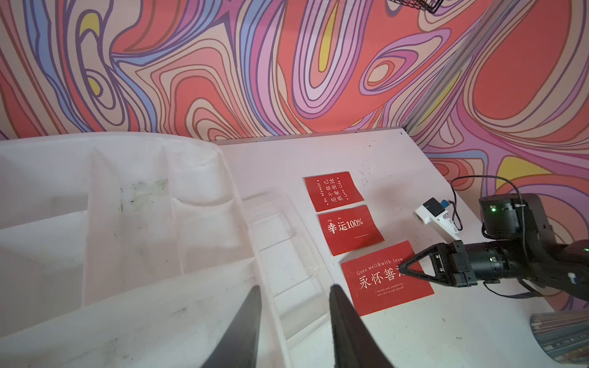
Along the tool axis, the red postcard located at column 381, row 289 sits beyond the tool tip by 22.5 centimetres.
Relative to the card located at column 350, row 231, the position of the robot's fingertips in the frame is lower.
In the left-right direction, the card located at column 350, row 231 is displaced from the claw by 13.2 centimetres right.
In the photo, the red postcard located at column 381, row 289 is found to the right of the gripper.
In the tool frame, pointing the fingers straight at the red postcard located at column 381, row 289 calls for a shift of 17.9 centimetres right and 29.5 centimetres down.
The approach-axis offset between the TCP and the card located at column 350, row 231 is 32.4 centimetres.
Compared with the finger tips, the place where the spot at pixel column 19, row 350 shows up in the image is lower.
